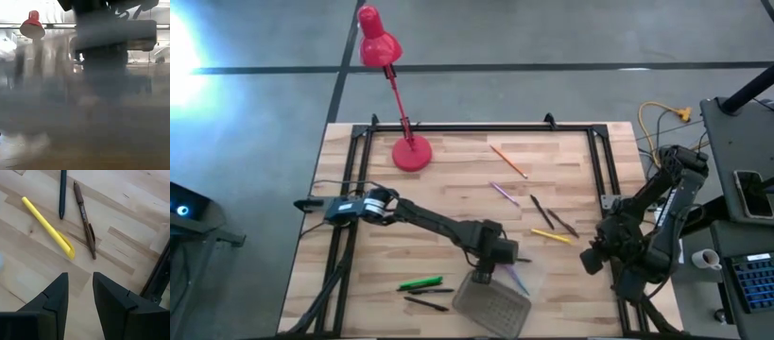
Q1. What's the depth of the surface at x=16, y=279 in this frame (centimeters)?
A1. I'd say 25 centimeters.

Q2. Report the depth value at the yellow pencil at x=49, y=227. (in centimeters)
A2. Roughly 26 centimeters from the viewpoint.

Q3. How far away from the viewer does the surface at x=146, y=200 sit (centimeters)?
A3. Its depth is about 28 centimeters.

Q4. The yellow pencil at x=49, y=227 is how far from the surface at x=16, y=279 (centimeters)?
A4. Roughly 11 centimeters.

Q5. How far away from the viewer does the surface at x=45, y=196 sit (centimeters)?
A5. The depth is 27 centimeters.

